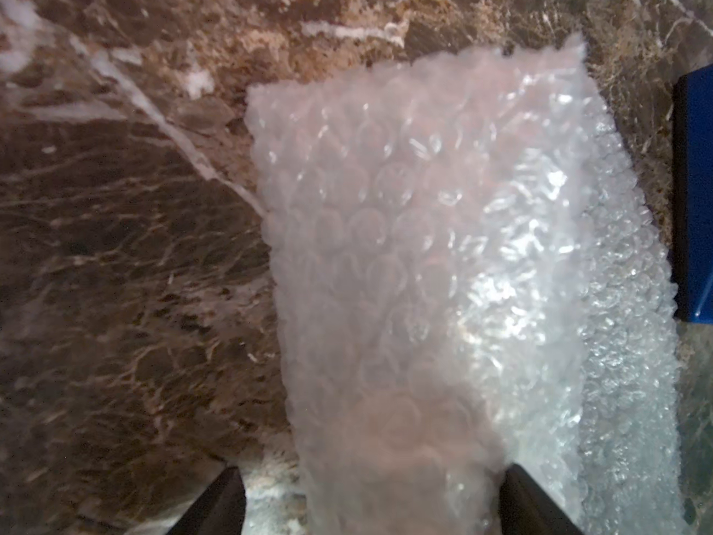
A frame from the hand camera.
What depth would a depth sensor at the camera report for the point at x=413, y=9? Round it. Reply in plain English.
About 6 inches from the camera.
Need the farther of the point at x=120, y=6 and the point at x=690, y=308 from the camera. Reply in plain English.
The point at x=690, y=308 lies farther out.
Looking at this photo, what's the depth of the point at x=63, y=309? Round it. Reply in plain English.
I'd estimate 4 inches.
If you stretched a string from the point at x=413, y=9 straight to the point at x=216, y=387, how long would it be? Round it. Reply in plain English.
The distance is about 6 inches.
the depth at the point at x=216, y=387? Round it. Reply in plain English.
Approximately 4 inches.
